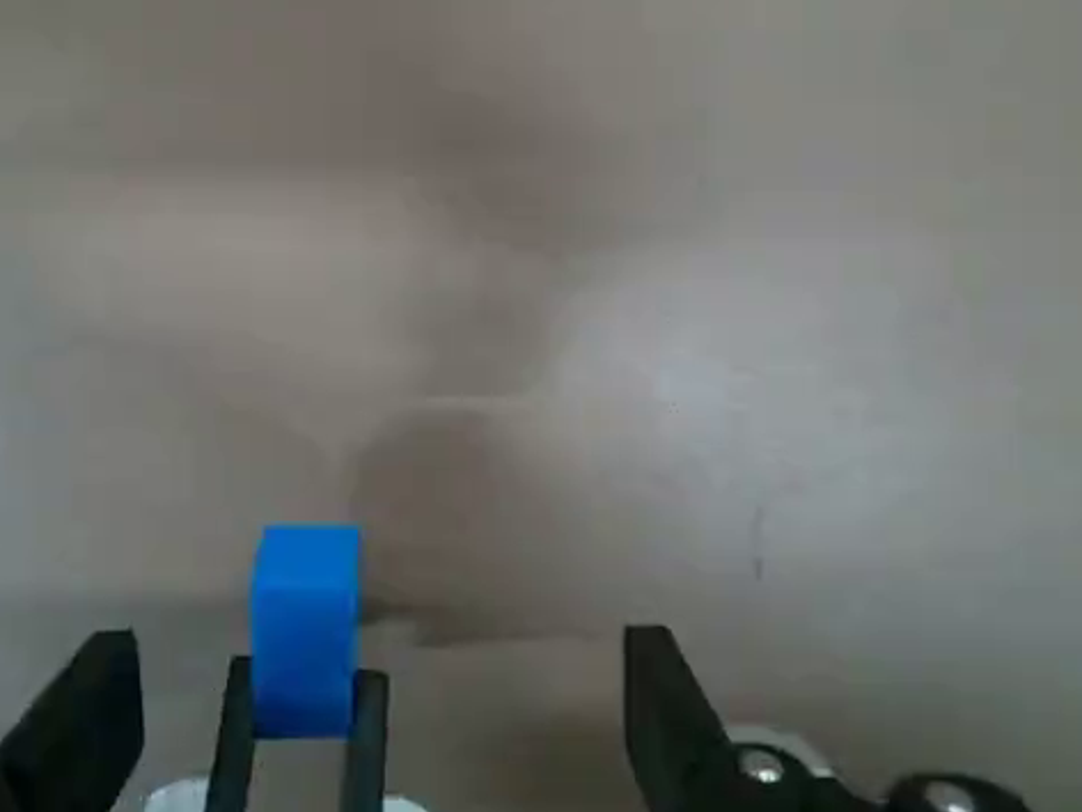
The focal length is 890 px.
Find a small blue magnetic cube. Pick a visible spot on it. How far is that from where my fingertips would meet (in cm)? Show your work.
Where the fingertips would meet: at (389, 638), depth ≈ 15.6 cm
Small blue magnetic cube: at (306, 576), depth ≈ 14.0 cm
Ahead = object depth - fingertip depth = 14.0 - 15.6 = -1.6 cm
Right of the fingertips ≈ -1.2 cm
Down from the fingertips ≈ -1.5 cm
Total distance = √(ahead² + right² + down²) = √((-1.6)² + (-1.2)² + (-1.5)²) = 2.5 cm
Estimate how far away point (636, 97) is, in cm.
17.1
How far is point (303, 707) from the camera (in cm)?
14.4
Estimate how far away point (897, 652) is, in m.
0.213
